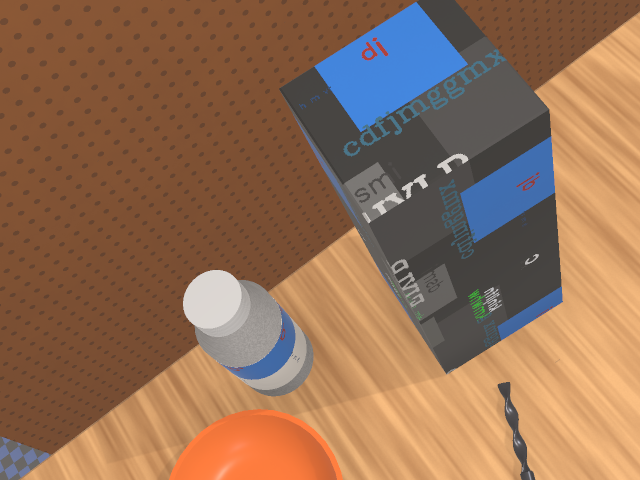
**Question:** Compute the depth of pixel x=526, y=253 in camera coordinates. A rough figure will do. Reply in plain English.
**Answer:** Pixel x=526, y=253 sits 41 centimetres from the camera.

**Question:** What is the distance between the camera and the box near x=440, y=173? A rough figure will do. Reply in plain English.
**Answer:** The camera is separated from the box near x=440, y=173 by 31 centimetres.

**Question:** Is it more than 96 centimetres from the camera to the bottle near x=248, y=332? True or false?
**Answer:** false

